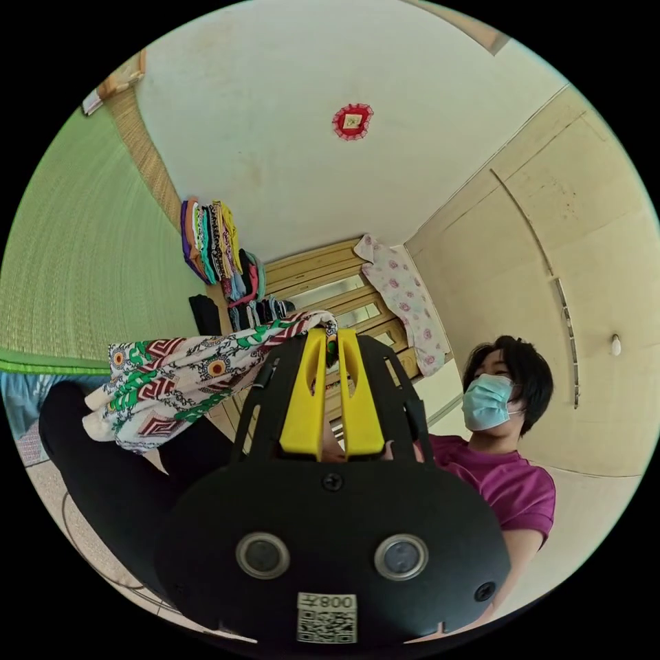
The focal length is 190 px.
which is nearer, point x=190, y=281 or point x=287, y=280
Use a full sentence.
In the depth comparison of point x=190, y=281 and point x=287, y=280, the closer one is point x=190, y=281.
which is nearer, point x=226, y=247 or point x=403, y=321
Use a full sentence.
In the depth comparison of point x=226, y=247 and point x=403, y=321, the closer one is point x=226, y=247.
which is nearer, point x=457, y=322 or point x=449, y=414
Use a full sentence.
In the depth comparison of point x=457, y=322 and point x=449, y=414, the closer one is point x=449, y=414.
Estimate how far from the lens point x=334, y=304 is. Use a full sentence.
The estimated depth of point x=334, y=304 from the camera is 2.76 metres.
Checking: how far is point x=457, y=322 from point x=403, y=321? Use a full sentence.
The distance of point x=457, y=322 from point x=403, y=321 is about 1.40 metres.
